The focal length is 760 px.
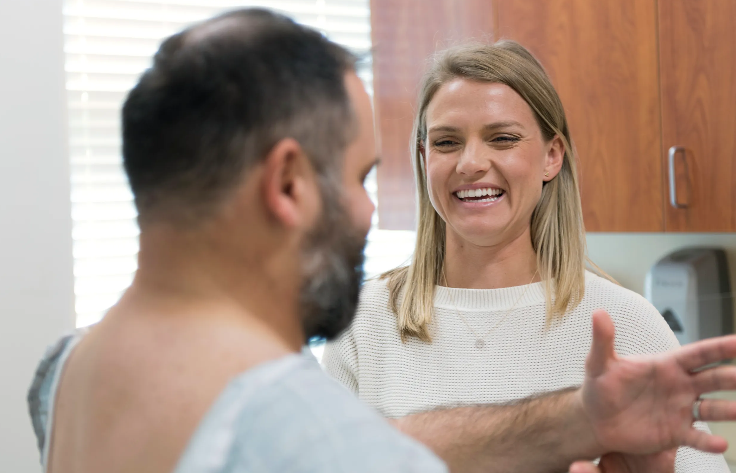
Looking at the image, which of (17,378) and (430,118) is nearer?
(430,118)

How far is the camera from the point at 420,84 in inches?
61.8

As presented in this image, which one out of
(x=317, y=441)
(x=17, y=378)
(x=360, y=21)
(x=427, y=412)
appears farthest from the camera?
(x=360, y=21)

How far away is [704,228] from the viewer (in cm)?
176

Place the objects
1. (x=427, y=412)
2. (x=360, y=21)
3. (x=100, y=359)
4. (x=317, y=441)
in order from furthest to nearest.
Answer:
(x=360, y=21)
(x=427, y=412)
(x=100, y=359)
(x=317, y=441)

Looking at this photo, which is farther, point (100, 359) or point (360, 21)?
point (360, 21)

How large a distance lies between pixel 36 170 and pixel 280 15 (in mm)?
1866

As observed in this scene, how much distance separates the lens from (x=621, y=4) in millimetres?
1943

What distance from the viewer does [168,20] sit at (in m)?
2.61

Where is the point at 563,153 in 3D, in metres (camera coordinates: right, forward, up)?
(0.39, 1.50, 0.16)

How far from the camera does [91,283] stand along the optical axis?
7.99 ft

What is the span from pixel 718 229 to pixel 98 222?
182 centimetres

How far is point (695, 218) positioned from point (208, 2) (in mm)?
1787

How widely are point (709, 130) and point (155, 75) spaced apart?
58.9 inches

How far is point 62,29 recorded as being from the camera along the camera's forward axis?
7.52 feet

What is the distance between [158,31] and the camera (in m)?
2.60

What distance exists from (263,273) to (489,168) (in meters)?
0.90

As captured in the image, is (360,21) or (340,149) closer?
(340,149)

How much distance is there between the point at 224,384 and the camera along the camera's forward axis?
49 centimetres

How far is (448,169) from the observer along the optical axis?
4.71ft

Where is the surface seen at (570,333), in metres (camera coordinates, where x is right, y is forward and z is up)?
(0.36, 1.36, -0.17)

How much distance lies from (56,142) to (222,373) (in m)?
1.98

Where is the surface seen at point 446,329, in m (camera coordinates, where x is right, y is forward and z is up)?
(0.15, 1.43, -0.17)
